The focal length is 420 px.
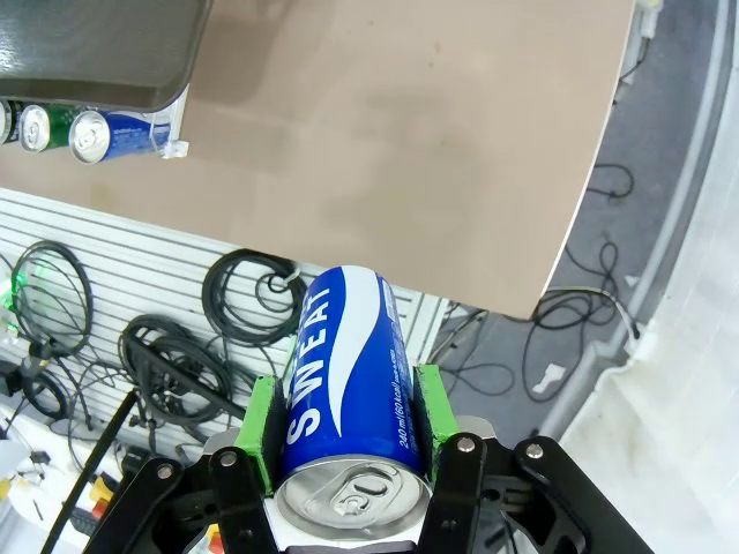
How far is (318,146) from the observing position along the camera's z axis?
453 millimetres

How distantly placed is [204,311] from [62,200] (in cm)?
30.6

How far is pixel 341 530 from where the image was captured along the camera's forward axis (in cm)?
11.5

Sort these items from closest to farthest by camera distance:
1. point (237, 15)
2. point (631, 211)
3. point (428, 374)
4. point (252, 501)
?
1. point (252, 501)
2. point (428, 374)
3. point (237, 15)
4. point (631, 211)

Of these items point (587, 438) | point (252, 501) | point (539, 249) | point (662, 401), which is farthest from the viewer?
point (587, 438)

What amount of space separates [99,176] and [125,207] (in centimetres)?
5.8

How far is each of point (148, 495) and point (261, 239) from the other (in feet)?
1.424

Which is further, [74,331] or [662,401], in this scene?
[662,401]

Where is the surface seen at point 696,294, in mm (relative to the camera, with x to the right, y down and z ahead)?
(1207, 25, 1223)

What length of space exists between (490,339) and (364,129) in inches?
50.37

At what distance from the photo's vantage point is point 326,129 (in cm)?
44.5

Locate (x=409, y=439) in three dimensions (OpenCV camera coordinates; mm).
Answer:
(11, 45, 119)

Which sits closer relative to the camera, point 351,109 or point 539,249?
point 351,109

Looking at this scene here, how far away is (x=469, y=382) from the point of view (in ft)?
5.411

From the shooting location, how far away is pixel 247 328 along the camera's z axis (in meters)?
0.702

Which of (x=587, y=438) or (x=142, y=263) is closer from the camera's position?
(x=142, y=263)

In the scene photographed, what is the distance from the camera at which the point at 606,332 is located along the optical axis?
1566 millimetres

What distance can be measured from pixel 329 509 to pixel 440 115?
0.425 metres

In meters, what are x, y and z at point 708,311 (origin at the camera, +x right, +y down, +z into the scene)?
(1.190, 0.081, 1.139)

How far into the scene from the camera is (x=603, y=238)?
142.1cm

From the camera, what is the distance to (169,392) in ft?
2.396

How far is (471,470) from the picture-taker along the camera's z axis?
0.091 metres

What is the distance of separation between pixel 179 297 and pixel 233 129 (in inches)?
14.30
